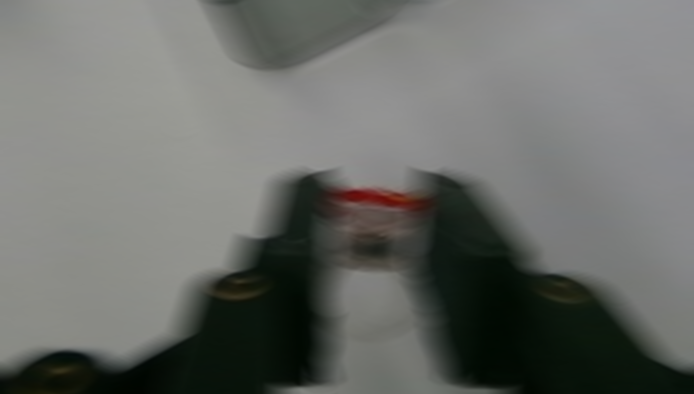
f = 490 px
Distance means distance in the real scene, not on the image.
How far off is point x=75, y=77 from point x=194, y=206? ~7.7 centimetres
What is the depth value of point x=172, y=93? ~18.0 centimetres
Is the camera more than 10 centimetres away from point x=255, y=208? Yes
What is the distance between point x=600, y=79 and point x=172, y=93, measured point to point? ~15.4 centimetres
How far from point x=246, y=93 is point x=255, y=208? ~4.5 centimetres
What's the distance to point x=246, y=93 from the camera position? ~17.8 centimetres
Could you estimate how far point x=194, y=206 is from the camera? ~16.6 centimetres
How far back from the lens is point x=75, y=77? ~18.5 centimetres
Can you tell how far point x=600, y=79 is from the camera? ~17.1 centimetres
